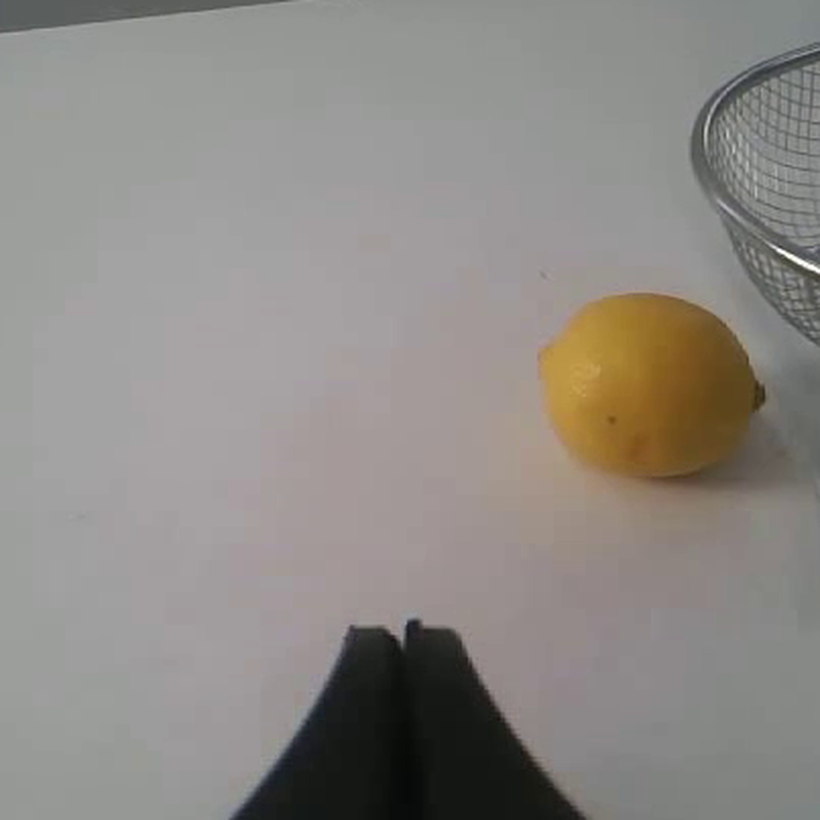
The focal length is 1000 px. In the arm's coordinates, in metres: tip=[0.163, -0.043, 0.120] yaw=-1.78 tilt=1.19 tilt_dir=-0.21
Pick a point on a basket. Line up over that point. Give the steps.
Basket: pixel (800, 283)
Going straight down, the gripper lands: below the image
Error right in the image ~ 0.123 m
Error up in the image ~ 0.189 m
Image right, in the arm's axes = (cos(yaw), sin(yaw)) = (cos(-1.78), sin(-1.78)) = (-0.208, -0.978)
Image up, in the arm's axes = (-sin(yaw), cos(yaw)) = (0.978, -0.208)
Move = error right * image right + error up * image up = 0.123 * (-0.208, -0.978) + 0.189 * (0.978, -0.208) = (0.159, -0.160) m
Goal = tip + move = (0.163, -0.043) + (0.159, -0.160) = (0.322, -0.203) m
Distance to move = sqrt(0.159**2 + (-0.160)**2) = 0.226 m
Already lined up (within 0.02 m)? 0.226 >= 0.02, so no
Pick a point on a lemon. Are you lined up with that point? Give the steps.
Lemon: pixel (648, 383)
Going straight down, the gripper lands: below the image
Error right in the image ~ 0.070 m
Error up in the image ~ 0.149 m
Image right, in the arm's axes = (cos(yaw), sin(yaw)) = (cos(-1.78), sin(-1.78)) = (-0.208, -0.978)
Image up, in the arm's axes = (-sin(yaw), cos(yaw)) = (0.978, -0.208)
Move = error right * image right + error up * image up = 0.070 * (-0.208, -0.978) + 0.149 * (0.978, -0.208) = (0.131, -0.099) m
Goal = tip + move = (0.163, -0.043) + (0.131, -0.099) = (0.294, -0.142) m
Distance to move = sqrt(0.131**2 + (-0.099)**2) = 0.164 m
Lined up (within 0.02 m)? 0.164 >= 0.02, so no
